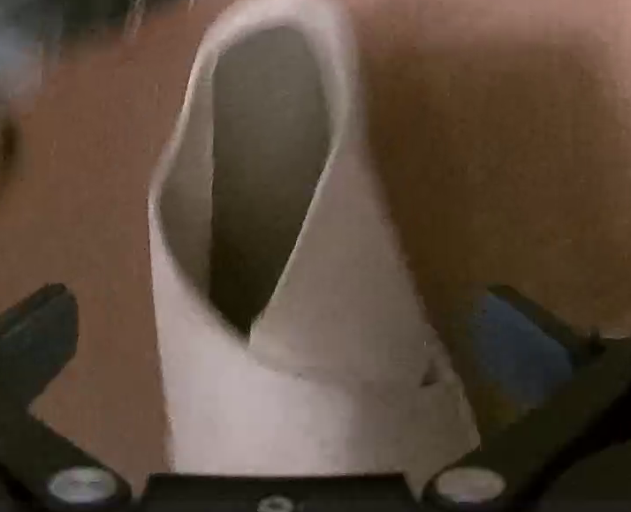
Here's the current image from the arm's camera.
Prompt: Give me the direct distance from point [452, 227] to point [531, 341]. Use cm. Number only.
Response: 10.2

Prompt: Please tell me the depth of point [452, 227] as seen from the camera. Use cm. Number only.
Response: 20.8

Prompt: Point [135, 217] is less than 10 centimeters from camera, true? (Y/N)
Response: N

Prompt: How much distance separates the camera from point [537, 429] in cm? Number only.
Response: 7.0

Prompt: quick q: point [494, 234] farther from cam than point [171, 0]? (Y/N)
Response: N

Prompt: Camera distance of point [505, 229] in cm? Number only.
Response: 20.0

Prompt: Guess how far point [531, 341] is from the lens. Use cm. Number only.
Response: 10.8

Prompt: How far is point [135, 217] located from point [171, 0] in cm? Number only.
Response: 11.7

